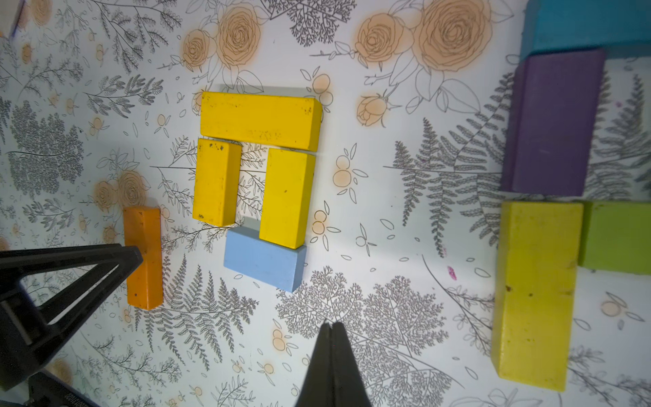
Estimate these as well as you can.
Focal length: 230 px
Edge to edge, the short yellow block at (290, 166) spans 1.3 inches.
The depth of the light blue block at (263, 260) is 6.5 inches.
